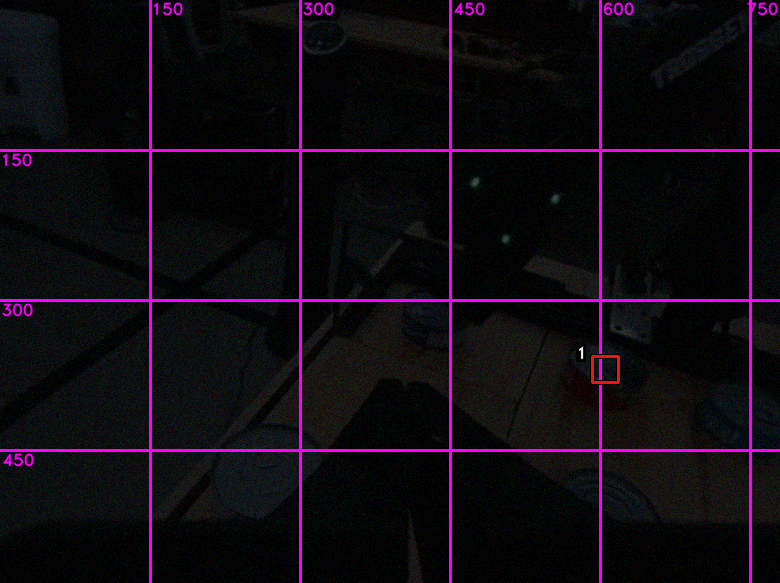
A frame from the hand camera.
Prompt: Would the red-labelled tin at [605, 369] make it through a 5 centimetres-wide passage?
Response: no

